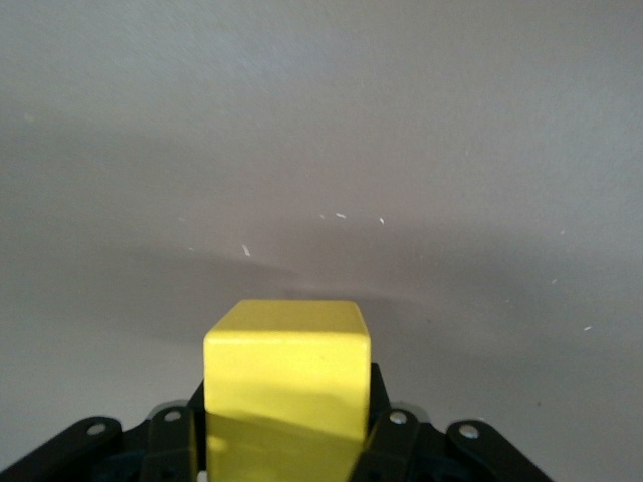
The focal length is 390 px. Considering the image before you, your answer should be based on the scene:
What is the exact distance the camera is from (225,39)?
18.5cm

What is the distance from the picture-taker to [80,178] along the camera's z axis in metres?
0.204

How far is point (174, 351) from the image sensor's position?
0.228m

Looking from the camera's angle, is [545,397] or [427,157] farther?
[545,397]

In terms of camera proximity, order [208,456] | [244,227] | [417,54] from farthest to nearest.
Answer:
1. [244,227]
2. [417,54]
3. [208,456]

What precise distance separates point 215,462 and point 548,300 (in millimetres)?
186

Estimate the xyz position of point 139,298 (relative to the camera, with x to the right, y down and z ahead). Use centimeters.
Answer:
(-10.5, 3.2, 22.0)

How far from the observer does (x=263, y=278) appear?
21.4 centimetres

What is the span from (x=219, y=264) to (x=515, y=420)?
0.198 meters

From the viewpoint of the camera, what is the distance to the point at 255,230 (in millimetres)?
208

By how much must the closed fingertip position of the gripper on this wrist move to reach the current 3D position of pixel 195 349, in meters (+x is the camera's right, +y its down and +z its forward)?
(-0.065, 0.003, 0.064)

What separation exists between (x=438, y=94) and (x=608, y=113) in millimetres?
83

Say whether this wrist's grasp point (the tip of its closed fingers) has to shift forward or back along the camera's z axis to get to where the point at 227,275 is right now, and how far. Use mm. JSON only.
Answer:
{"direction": "forward", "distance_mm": 51}

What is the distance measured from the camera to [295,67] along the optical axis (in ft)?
0.613

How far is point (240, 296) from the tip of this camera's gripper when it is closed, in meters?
0.071

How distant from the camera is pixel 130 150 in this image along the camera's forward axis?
0.199 metres

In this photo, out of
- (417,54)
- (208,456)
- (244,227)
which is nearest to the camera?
(208,456)

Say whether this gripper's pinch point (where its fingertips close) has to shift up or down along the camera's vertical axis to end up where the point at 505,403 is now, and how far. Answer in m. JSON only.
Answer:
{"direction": "down", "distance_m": 0.036}

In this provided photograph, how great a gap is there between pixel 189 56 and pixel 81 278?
0.136m

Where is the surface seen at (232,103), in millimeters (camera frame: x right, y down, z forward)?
(-45, -69, 192)

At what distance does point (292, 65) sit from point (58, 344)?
21.0 centimetres

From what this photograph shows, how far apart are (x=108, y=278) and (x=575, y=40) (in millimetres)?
268

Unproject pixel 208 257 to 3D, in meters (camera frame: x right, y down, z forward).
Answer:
(-0.063, 0.008, 0.213)

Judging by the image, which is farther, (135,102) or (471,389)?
(471,389)

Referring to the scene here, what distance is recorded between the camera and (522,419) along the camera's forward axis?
23.1 centimetres

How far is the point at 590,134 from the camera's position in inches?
7.46

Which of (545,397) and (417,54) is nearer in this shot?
(417,54)
